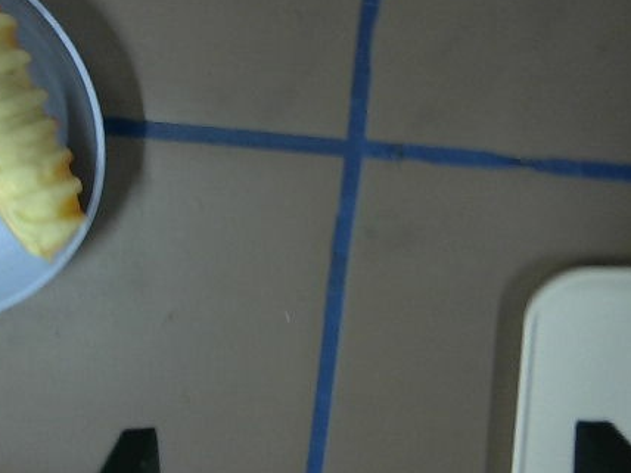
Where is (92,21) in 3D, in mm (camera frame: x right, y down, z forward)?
(-117, -113, 352)

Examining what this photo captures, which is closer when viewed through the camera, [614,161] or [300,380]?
[614,161]

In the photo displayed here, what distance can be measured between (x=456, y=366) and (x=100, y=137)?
23.6cm

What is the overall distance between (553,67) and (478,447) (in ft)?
0.741

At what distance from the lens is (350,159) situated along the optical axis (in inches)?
14.61

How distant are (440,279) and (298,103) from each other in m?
0.127

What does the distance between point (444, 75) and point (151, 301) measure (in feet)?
0.677

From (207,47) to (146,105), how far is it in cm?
4.5

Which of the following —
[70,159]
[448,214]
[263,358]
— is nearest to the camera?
[70,159]

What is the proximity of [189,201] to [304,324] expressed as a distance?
97 mm

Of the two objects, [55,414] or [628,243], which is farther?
[55,414]

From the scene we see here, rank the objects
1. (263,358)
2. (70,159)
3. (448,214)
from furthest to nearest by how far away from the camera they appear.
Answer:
(263,358) > (448,214) > (70,159)

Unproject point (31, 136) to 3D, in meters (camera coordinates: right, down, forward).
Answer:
(-0.137, -0.049, 0.329)

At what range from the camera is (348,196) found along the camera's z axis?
37.7 centimetres

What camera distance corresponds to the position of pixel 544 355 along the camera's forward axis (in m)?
0.400

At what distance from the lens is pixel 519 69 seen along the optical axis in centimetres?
35.7

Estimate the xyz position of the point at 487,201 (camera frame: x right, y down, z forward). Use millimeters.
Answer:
(94, -20, 377)

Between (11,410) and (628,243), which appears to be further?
(11,410)

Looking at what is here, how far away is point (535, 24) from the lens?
35.1cm

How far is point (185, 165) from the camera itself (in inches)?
14.69

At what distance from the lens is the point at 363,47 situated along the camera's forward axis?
355mm

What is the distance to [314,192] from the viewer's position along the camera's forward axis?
37.6 centimetres

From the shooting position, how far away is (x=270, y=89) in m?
0.361
